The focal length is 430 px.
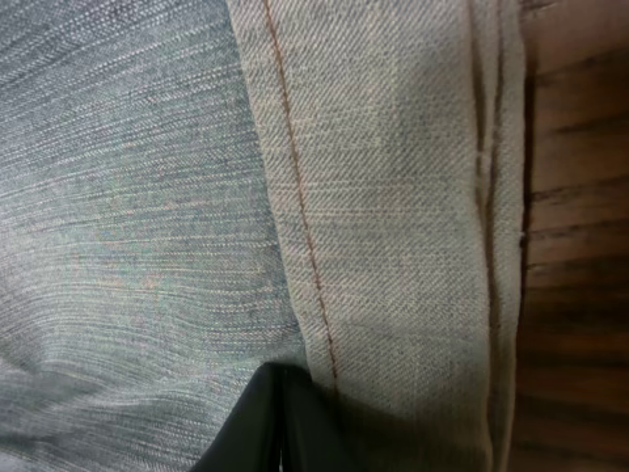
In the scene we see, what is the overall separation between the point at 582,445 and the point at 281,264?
61 millimetres

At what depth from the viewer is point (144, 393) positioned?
0.402 feet

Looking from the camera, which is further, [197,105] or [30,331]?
[30,331]

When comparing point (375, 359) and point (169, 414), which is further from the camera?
point (169, 414)

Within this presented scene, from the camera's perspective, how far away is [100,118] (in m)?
0.10

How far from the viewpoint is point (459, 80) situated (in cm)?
6.7

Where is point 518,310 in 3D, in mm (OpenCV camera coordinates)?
(34, 12, 73)

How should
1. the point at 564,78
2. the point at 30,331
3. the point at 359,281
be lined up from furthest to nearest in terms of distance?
the point at 30,331, the point at 359,281, the point at 564,78

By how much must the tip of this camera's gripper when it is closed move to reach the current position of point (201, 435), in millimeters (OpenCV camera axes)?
(-23, 21, 20)

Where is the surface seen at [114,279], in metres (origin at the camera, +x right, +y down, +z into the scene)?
(-0.053, 0.012, 0.110)

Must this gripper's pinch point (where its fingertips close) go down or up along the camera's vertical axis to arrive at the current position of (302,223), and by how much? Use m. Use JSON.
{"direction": "up", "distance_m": 0.037}

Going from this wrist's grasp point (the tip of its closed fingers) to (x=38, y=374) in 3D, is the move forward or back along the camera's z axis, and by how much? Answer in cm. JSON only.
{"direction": "forward", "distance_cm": 4.3}

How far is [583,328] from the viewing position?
7.0 centimetres

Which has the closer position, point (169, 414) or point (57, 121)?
point (57, 121)

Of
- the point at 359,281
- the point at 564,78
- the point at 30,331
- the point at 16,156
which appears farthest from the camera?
the point at 30,331

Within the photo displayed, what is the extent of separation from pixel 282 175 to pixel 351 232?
0.69 inches

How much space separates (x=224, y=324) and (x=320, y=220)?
37mm

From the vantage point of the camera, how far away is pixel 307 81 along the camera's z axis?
0.247 feet

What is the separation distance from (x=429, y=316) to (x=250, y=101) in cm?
5.2

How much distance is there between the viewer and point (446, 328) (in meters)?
0.08

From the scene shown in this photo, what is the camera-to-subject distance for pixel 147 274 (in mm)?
104

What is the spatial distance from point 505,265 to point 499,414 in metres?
0.03

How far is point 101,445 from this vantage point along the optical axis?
0.13 metres

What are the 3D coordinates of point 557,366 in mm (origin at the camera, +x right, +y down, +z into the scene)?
(40, 22, 73)

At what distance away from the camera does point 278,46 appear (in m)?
0.07

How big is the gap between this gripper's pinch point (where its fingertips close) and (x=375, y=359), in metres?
0.02

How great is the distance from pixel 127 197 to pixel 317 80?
5.5 cm
